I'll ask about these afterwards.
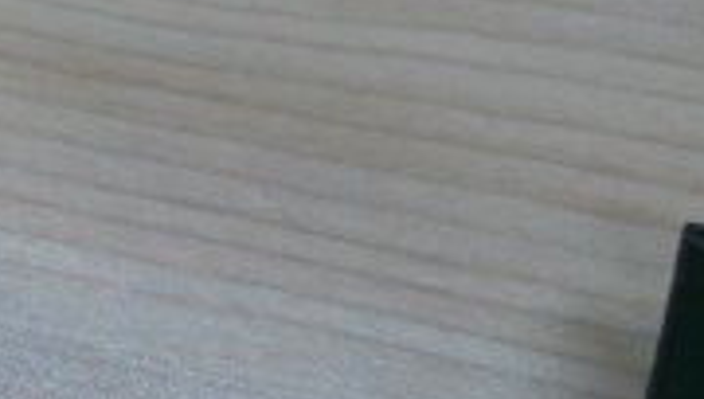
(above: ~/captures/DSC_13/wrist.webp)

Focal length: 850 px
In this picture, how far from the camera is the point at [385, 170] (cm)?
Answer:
11.3
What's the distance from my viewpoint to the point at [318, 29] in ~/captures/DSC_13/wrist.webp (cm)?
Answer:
12.1
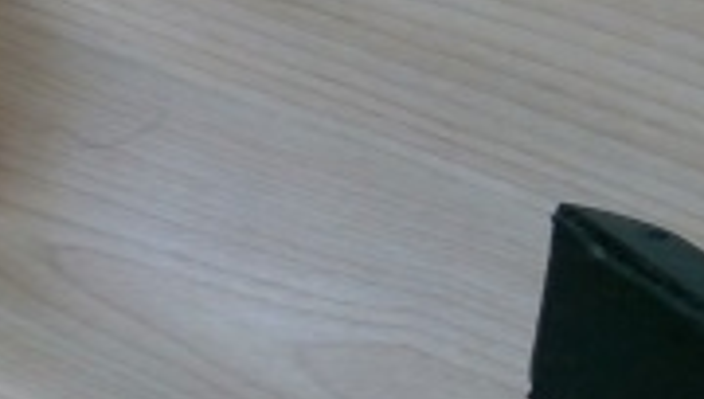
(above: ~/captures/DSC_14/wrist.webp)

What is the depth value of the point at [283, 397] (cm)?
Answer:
18.5
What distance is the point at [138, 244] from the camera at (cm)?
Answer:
18.6
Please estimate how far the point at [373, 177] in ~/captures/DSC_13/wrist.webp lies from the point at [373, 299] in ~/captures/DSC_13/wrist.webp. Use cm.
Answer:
1.6
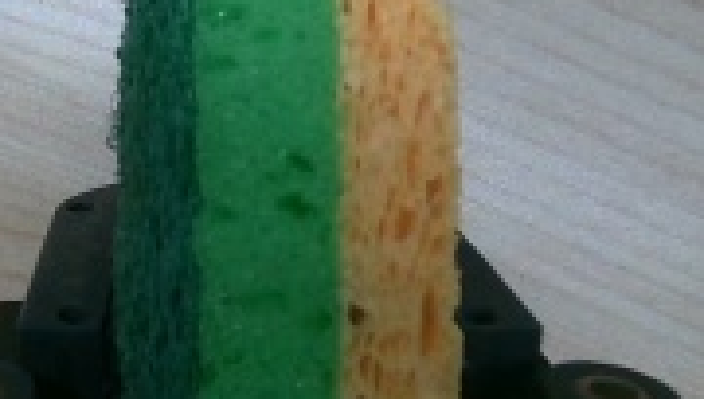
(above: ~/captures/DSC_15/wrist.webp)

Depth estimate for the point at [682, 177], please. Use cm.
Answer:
17.3
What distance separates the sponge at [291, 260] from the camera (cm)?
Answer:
6.1
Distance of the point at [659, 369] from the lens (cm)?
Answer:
17.2
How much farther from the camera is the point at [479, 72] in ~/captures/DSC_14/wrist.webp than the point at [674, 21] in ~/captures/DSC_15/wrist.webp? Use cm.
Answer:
4.1
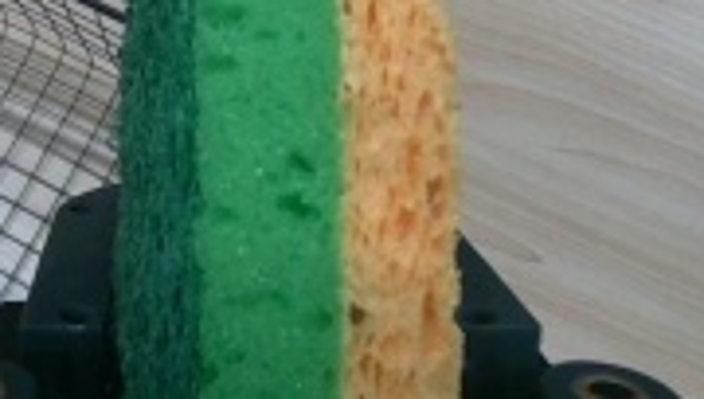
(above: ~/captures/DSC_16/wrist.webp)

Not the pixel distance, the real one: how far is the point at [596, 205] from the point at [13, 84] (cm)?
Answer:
23.3
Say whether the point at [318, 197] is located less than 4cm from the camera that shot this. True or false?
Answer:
false
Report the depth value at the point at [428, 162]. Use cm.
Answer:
6.7
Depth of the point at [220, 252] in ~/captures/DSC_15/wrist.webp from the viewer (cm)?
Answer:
6.0
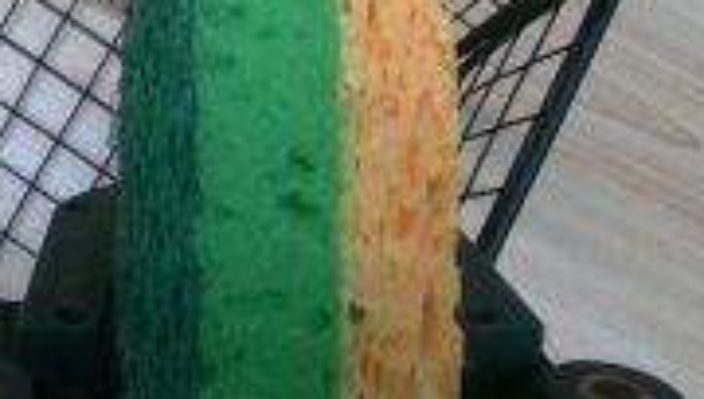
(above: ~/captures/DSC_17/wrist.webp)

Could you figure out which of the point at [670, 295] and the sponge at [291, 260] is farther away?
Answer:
point at [670, 295]
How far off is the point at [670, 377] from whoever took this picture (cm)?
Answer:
21.8
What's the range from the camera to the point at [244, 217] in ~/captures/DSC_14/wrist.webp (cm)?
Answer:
19.3
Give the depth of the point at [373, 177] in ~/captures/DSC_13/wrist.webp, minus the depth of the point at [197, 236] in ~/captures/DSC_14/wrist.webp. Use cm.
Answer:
-7.8
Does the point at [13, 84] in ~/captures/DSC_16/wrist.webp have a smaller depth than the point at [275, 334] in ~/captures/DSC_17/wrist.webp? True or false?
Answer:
false
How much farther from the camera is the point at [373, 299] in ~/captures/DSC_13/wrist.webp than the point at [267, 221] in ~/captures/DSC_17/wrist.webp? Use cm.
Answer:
4.2
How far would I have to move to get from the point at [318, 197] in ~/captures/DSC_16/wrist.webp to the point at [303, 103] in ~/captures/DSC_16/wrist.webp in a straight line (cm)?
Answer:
0.7
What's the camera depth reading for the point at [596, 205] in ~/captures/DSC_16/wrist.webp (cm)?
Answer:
35.4
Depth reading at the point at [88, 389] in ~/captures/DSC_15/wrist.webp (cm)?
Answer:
7.3
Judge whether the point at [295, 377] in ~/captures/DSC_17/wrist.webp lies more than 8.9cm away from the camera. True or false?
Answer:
false
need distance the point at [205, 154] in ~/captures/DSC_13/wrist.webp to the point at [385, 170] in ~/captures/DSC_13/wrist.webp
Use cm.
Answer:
2.3
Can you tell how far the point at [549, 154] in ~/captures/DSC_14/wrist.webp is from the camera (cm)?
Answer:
21.3
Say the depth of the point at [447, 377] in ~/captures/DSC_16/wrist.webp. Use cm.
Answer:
6.6
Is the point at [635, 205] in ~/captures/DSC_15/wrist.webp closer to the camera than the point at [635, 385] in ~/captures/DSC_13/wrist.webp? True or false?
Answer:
false
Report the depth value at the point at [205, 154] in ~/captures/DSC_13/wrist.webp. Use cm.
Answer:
10.9
